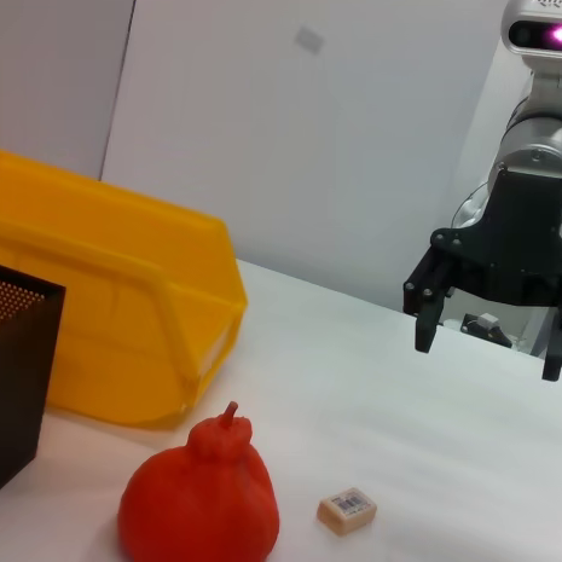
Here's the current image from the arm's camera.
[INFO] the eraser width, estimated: 34 millimeters
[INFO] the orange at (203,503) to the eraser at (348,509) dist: 121 millimeters
